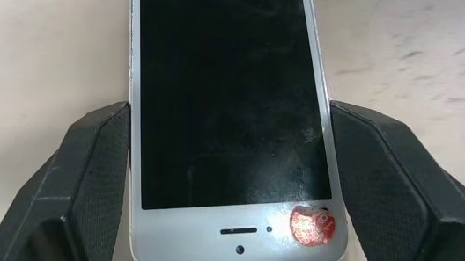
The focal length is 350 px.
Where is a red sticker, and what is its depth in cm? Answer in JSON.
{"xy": [311, 225], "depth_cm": 9.0}
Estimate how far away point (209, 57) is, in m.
0.105
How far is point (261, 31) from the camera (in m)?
0.107
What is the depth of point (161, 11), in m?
0.111
